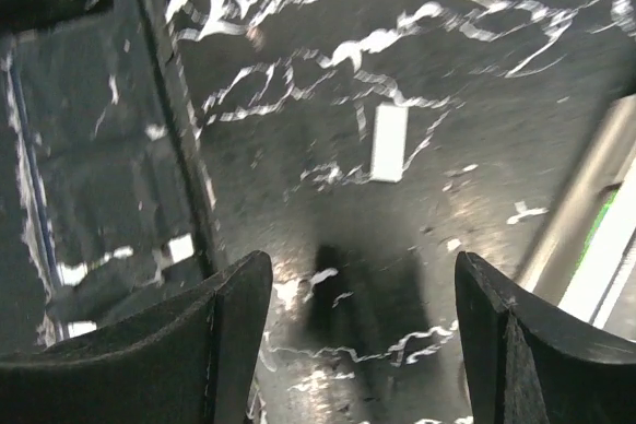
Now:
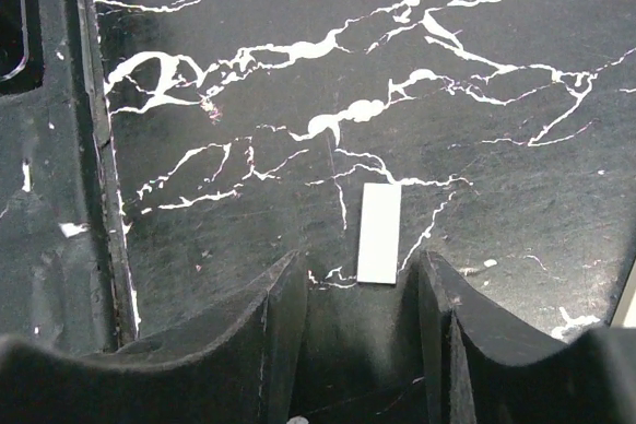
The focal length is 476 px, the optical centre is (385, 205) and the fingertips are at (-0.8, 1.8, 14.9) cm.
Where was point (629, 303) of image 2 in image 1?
[567, 200]
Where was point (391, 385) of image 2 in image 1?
[394, 251]
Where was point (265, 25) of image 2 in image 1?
out of view
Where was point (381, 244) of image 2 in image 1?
[389, 152]
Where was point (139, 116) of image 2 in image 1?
[196, 43]
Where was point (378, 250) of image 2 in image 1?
[387, 156]
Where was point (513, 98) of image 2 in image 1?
[498, 35]
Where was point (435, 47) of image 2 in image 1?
out of view
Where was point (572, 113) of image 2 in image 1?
[546, 49]
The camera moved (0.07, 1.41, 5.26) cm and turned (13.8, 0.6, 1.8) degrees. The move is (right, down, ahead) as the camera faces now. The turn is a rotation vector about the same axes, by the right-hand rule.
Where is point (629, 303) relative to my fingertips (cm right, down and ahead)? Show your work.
Same point in image 1: (567, 200)
Lens distortion: small
Corrected for the turn = (567, 200) rotated by (-13.8, -0.6, -1.8) degrees = (567, 311)
Shift in x = 567 - 629 = -62 px
Pixels from centre = 567 - 385 = 182 px
Depth = (focal length * move right - pixels from centre * move ahead) / shift = (476 * 0.07 - 182 * 5.26) / (-62) = (33.32 - 957.32) / (-62) = -924 / (-62) = 14.9 cm
Right of the camera = (x - centre x) * depth / focal length = (629 - 385) * 14.9 / 476 = 7.6 cm
Down from the camera = (y - centre y) * depth / focal length = (303 - 205) * 14.9 / 476 = 3.1 cm
From the fingertips = (right, down, depth) - fingertips = (7.6, 3.1, 14.9) - (-0.8, 1.8, 14.9) = (8.4, 1.3, 0.0) cm
Would the fingertips close on that exact spot? no
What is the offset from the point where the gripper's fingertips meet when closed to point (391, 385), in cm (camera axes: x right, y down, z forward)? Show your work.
Same point in image 1: (394, 251)
Lens distortion: small, but there's too little parallax to triangulate reliably
Depth by eye ≈ 14.2 cm
Right of the camera = (x - centre x) * depth / focal length = (391 - 385) * 14.2 / 476 = 0.2 cm
Down from the camera = (y - centre y) * depth / focal length = (385 - 205) * 14.2 / 476 = 5.4 cm
From the fingertips = (right, down, depth) - fingertips = (0.2, 5.4, 14.2) - (-0.8, 1.8, 14.9) = (1.0, 3.6, -0.7) cm
Would the fingertips close on that exact spot? maybe
